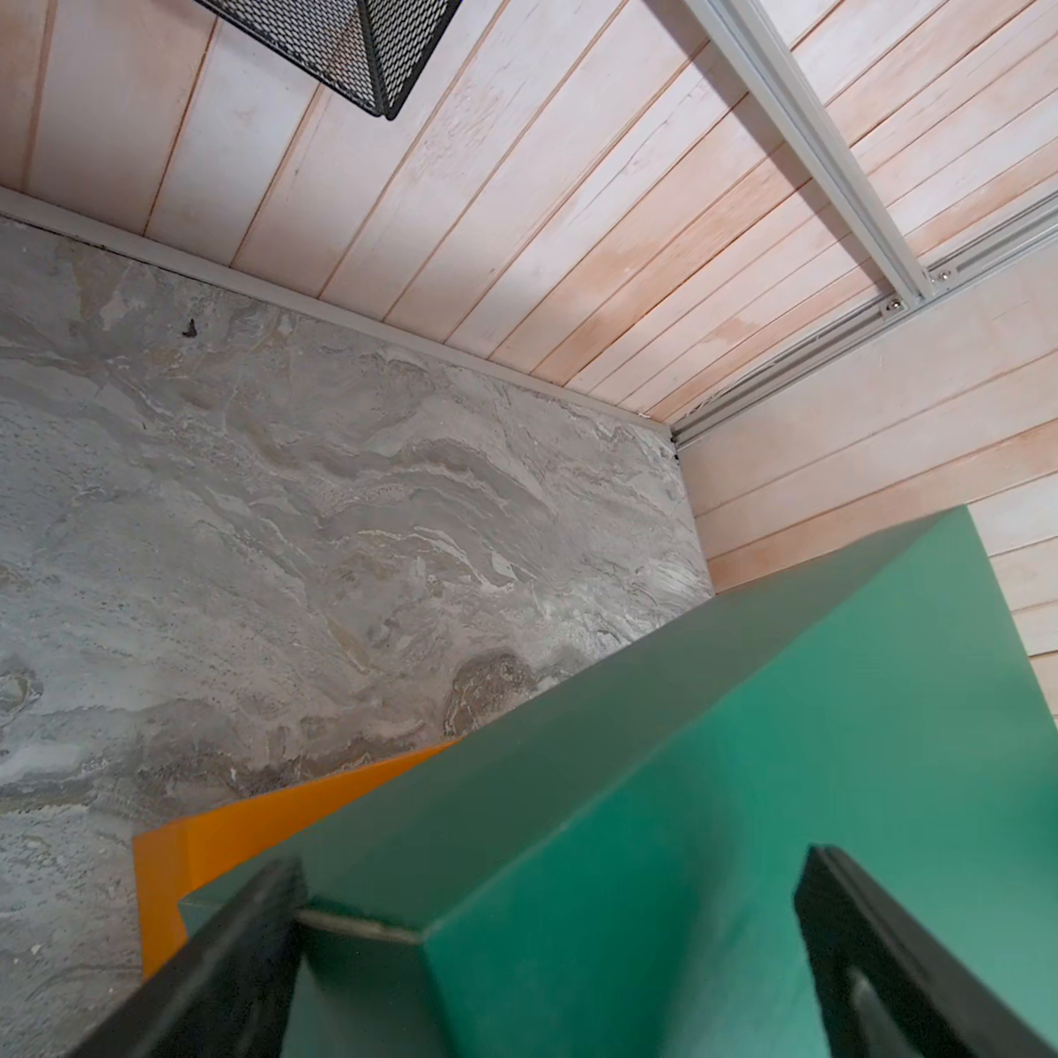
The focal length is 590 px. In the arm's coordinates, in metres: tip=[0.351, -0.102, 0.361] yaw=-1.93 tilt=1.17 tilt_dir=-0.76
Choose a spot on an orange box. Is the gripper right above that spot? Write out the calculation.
Orange box: pixel (197, 846)
Where the gripper would land: (558, 875)
Gap right in the image ≈ 0.003 m
Gap up in the image ≈ 0.020 m
Image right, in the arm's axes = (cos(yaw), sin(yaw)) = (cos(-1.93), sin(-1.93)) = (-0.352, -0.936)
Image up, in the arm's axes = (-sin(yaw), cos(yaw)) = (0.936, -0.352)
Move = gap right × image right + gap up × image up = 0.003 × (-0.352, -0.936) + 0.020 × (0.936, -0.352) = (0.018, -0.010) m
New position = tip + move = (0.351, -0.102) + (0.018, -0.010) = (0.369, -0.112) m
Length of the move = √(0.018² + (-0.010)²) = 0.021 m
Lined up (within 0.02 m)? 0.021 ≥ 0.02, so no
